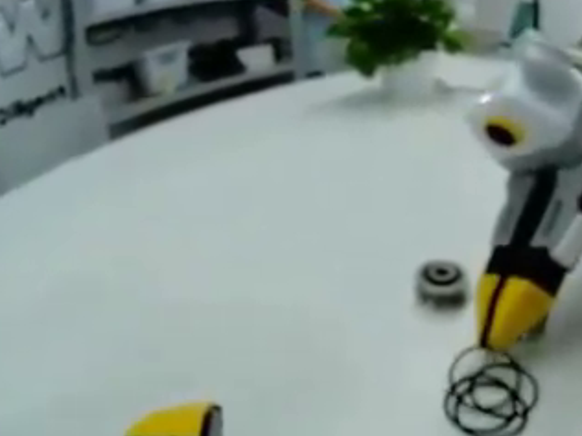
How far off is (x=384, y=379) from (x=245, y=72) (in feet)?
8.181

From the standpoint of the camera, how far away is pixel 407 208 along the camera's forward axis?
1.396 feet

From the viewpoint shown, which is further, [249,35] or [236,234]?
[249,35]

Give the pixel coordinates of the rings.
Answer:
(488,396)

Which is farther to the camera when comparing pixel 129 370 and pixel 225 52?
pixel 225 52

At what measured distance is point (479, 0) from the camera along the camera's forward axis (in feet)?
13.298

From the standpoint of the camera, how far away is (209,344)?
0.955 ft

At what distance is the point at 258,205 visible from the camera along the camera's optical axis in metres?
0.496

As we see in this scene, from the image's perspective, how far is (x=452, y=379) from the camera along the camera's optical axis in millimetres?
216

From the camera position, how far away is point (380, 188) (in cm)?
48.4

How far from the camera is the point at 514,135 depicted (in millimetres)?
209

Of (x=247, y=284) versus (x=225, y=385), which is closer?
(x=225, y=385)

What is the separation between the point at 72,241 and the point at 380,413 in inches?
19.11

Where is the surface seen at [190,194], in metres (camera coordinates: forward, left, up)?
(0.576, 0.152, 0.035)

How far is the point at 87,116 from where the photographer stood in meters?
1.131

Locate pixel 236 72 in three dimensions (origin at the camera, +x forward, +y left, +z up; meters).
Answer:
(2.511, 0.408, 0.958)

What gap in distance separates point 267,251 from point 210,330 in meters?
0.116

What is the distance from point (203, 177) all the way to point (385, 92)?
1.903ft
